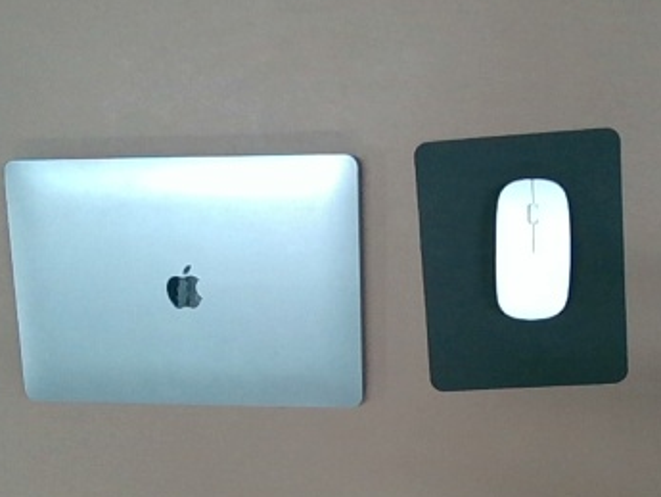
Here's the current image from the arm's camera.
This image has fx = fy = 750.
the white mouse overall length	4 inches
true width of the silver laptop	8 inches
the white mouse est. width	2 inches
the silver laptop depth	25 inches
